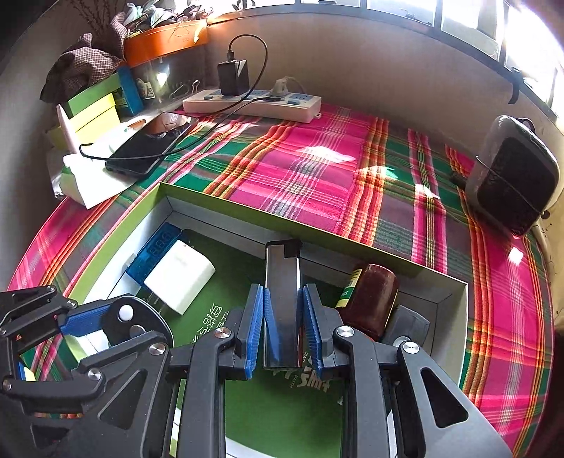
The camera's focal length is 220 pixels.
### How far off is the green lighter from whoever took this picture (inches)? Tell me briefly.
This photo doesn't show any green lighter.

